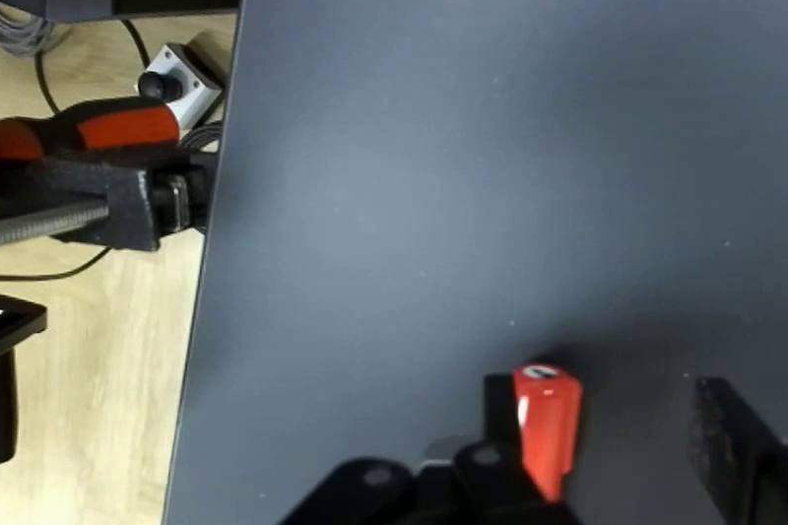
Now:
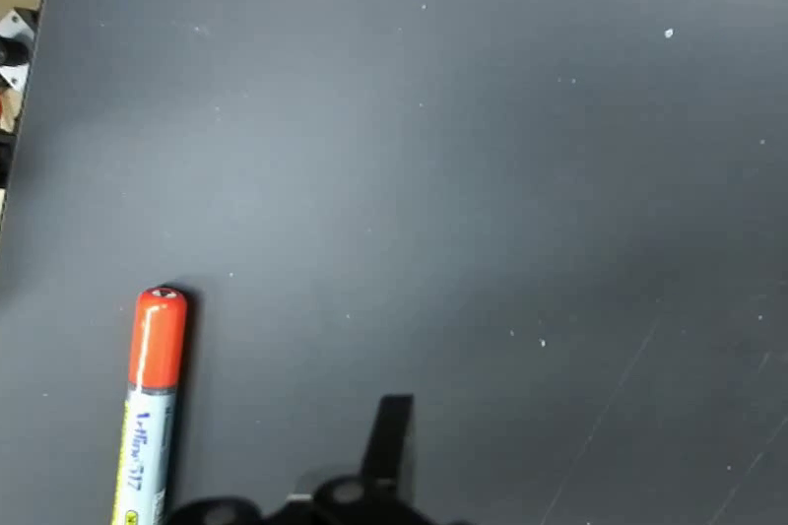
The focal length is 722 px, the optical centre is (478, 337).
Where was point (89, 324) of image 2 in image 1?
[319, 401]
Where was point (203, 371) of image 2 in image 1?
hidden
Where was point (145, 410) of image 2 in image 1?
hidden
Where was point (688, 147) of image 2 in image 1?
out of view
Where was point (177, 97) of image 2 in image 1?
[439, 68]
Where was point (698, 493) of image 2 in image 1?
out of view
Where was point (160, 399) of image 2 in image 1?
hidden
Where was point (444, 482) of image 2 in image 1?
out of view
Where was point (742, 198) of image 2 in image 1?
out of view
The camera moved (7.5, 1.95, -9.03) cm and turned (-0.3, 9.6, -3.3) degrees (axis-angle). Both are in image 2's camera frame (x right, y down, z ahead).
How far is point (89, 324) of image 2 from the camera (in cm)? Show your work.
Same point in image 1: (319, 401)
Lens distortion: small
Without the rotation = (319, 401) rotated by (0.3, -9.6, 3.3) degrees = (183, 387)
Parallax in x = 183 - 89 = 94 px
Pixels from centre = 183 - 478 = -295 px
Depth = (focal length × move right - pixels from centre × move ahead) / parallax = (722 × 7.5 - (-295) × (-9.03)) / 94 = (5415 - 2663.85) / 94 = 2751.15 / 94 = 29.3 cm
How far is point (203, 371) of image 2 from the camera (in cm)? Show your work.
Same point in image 1: hidden, so can't triangulate
Depth ≈ 29.8 cm
